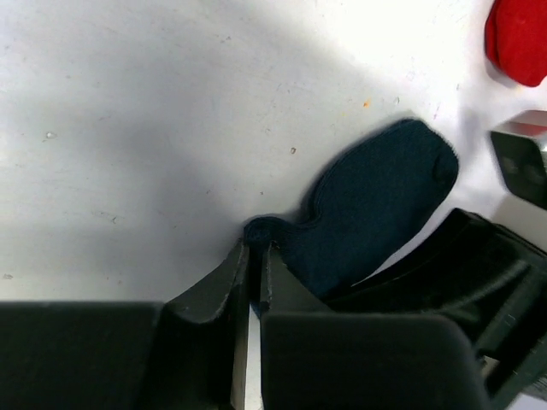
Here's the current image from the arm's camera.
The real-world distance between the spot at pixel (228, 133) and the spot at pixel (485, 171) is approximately 0.214 meters.
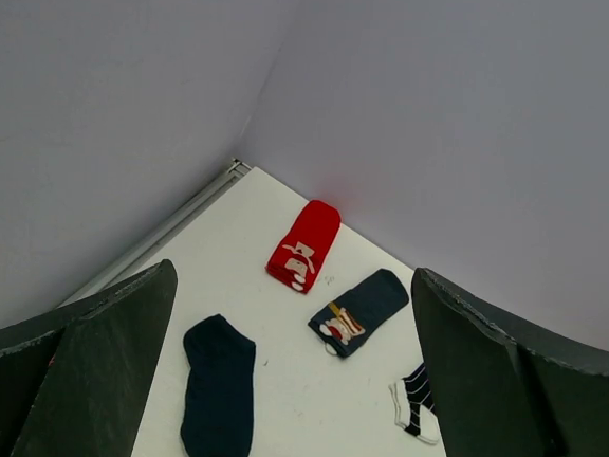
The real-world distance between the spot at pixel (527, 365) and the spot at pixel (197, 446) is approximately 0.462 meters.
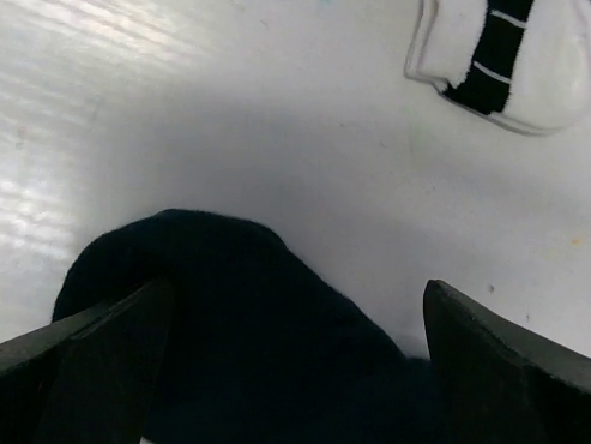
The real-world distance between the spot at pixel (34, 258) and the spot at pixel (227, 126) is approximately 0.073 meters.
